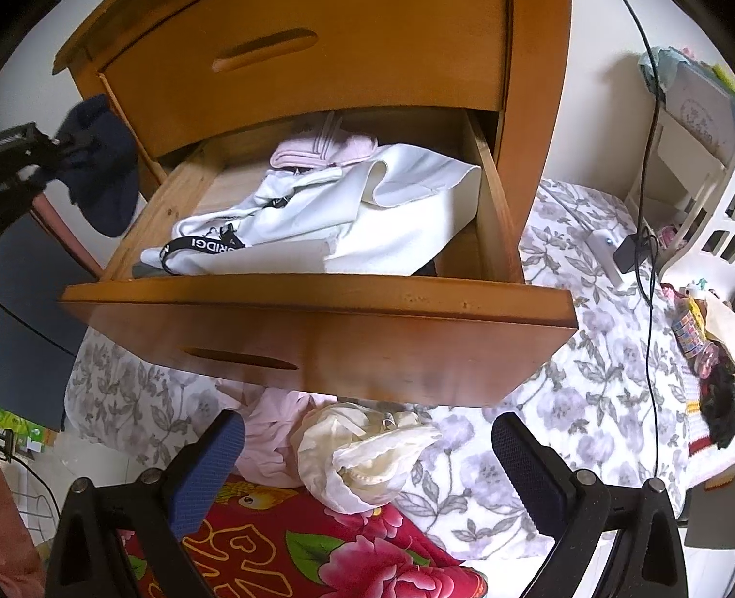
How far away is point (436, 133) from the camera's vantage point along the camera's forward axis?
1.065 ft

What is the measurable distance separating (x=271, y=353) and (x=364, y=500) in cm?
16.5

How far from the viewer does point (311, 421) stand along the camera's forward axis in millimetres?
276

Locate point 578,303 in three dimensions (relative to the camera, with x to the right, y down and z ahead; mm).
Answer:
(327, -1, 377)

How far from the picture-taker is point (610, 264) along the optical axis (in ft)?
1.25

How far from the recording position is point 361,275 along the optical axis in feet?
0.39

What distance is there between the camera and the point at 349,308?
0.11 metres

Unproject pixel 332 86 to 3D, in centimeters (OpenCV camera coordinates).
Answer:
(-2.8, -17.7, 20.0)

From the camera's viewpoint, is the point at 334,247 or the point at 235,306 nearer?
the point at 235,306

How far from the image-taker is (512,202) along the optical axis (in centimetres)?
26.0

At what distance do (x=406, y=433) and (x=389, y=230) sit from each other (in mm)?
194

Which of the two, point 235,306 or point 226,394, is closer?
point 235,306

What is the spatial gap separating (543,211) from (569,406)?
36.5cm

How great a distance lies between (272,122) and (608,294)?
1.870 feet

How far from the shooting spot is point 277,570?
0.13 metres

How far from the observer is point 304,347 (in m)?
0.15

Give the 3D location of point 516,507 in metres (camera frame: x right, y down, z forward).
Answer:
(0.177, 0.238, 0.250)

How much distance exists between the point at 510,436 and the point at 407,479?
0.26 meters

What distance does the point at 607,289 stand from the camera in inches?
15.01

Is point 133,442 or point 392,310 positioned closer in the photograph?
point 392,310

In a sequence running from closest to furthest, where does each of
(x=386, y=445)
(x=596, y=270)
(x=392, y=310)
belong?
(x=392, y=310) < (x=386, y=445) < (x=596, y=270)

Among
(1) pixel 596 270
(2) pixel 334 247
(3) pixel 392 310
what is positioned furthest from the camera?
(1) pixel 596 270

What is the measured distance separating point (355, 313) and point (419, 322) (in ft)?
0.08
